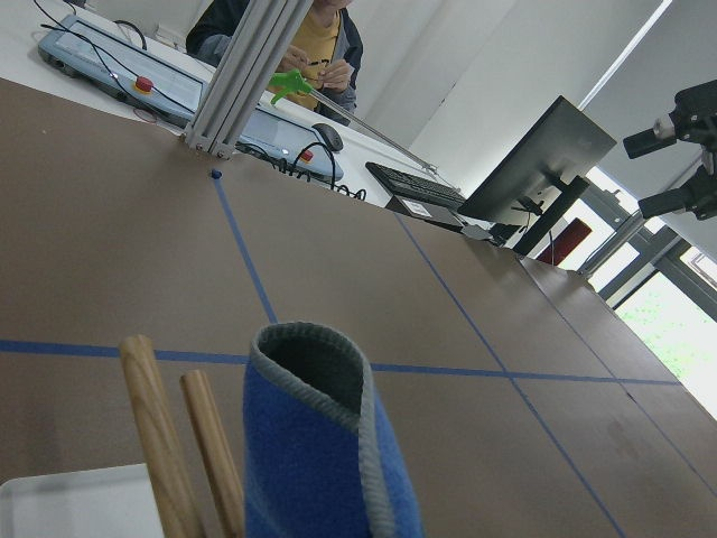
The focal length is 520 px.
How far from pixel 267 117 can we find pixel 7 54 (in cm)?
53.1

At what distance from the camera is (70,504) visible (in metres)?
0.307

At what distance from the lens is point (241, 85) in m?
0.693

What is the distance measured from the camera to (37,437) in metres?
0.326

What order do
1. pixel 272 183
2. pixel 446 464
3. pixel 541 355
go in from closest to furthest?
pixel 446 464 → pixel 272 183 → pixel 541 355

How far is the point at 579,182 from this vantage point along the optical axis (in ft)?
4.156

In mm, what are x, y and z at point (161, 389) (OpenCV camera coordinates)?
(-91, 54, 240)

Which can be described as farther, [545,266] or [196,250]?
[545,266]

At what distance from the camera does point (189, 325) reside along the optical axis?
47.7 cm

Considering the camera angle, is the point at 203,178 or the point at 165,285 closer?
the point at 165,285

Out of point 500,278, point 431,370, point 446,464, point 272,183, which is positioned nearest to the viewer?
point 446,464

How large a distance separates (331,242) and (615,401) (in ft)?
1.986

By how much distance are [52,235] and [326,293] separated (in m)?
0.307

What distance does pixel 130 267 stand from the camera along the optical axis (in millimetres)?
489

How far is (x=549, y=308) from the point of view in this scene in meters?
1.136

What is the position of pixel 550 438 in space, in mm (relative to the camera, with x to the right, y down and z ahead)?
(260, 227, 708)

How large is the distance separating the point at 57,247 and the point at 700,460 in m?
1.110

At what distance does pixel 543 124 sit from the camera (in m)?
1.076

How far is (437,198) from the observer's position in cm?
157.9

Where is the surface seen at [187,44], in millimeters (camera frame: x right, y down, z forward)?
(-535, -712, 1627)

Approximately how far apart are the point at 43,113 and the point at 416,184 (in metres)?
1.104

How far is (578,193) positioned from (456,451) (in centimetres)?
91.5

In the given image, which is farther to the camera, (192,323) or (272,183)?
(272,183)
